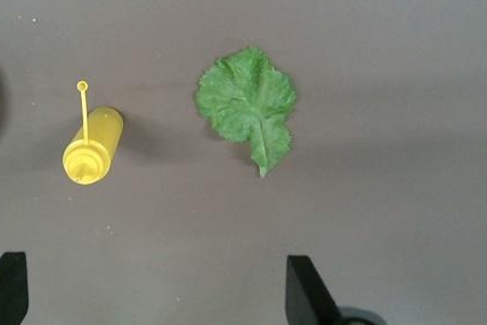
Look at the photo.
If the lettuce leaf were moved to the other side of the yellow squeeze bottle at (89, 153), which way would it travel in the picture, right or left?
left
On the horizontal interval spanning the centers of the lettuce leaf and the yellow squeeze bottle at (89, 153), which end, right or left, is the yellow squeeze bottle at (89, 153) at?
left
